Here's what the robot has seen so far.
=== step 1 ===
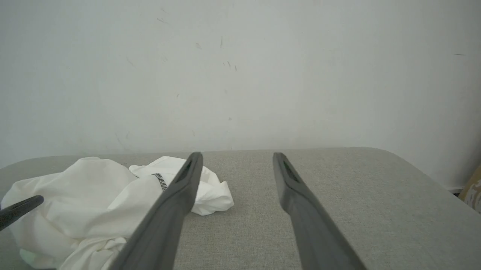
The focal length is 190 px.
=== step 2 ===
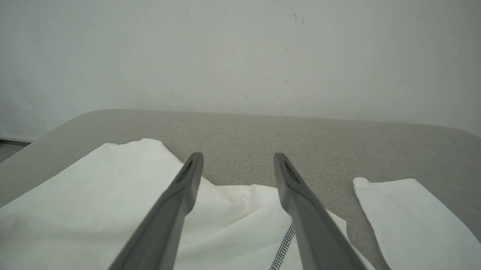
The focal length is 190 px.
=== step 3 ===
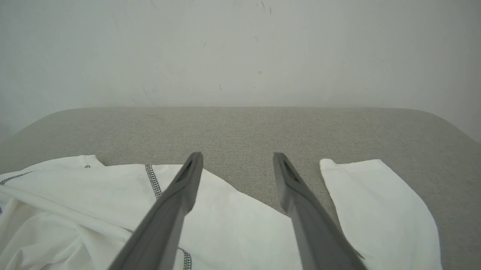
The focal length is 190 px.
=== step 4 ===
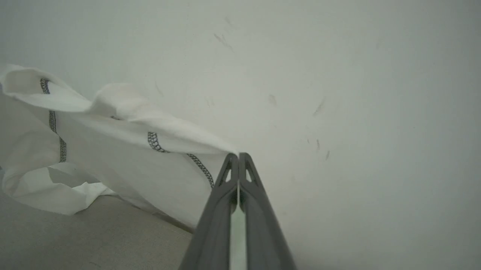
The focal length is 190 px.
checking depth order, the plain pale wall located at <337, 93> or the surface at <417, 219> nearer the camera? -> The plain pale wall located at <337, 93>
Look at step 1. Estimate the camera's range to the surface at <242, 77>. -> 54.6 centimeters
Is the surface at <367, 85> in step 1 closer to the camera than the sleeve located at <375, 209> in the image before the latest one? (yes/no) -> No
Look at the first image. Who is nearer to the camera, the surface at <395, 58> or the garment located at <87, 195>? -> The garment located at <87, 195>
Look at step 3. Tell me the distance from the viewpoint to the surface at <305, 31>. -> 47.9 centimeters
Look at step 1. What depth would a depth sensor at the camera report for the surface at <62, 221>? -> 20.6 centimeters
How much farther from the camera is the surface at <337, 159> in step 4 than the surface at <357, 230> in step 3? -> 7.4 centimeters
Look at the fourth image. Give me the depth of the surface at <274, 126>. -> 28.4 centimeters
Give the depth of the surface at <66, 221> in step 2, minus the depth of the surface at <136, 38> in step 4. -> -4.4 centimeters
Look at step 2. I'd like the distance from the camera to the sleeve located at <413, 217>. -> 21.9 centimeters
